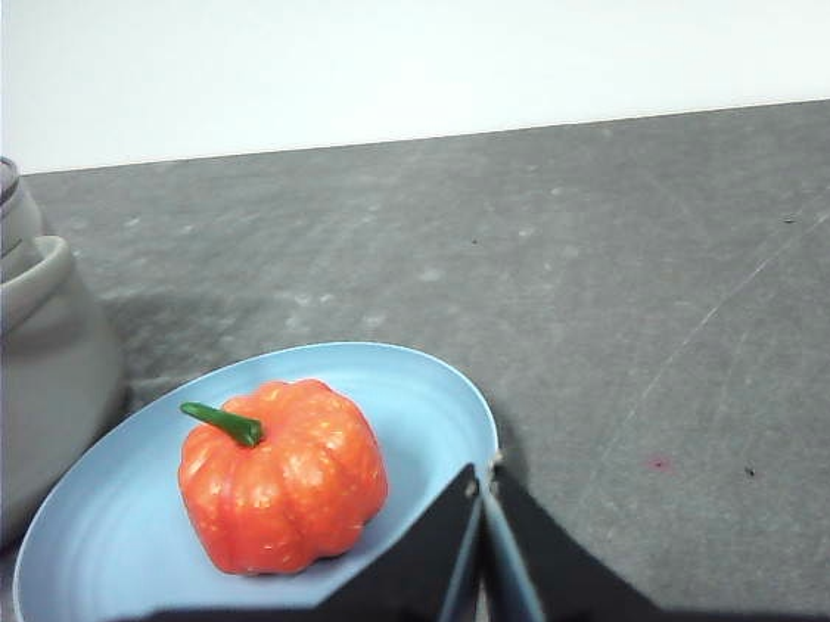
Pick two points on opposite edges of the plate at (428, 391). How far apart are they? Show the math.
Physical size ≈ 20.0 cm
Opposite edges: (22, 544), (495, 430)
Size in the image = √((495 - 22)² + (544 - 430)²) = 487 px
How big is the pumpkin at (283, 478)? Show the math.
Physical size ≈ 7.7 cm
Opposite edges: (247, 393), (317, 559)
Size in the image = √((317 - 247)² + (559 - 393)²) = 180 px
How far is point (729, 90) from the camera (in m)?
0.689
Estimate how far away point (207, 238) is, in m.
0.601
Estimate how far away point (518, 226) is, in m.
0.527
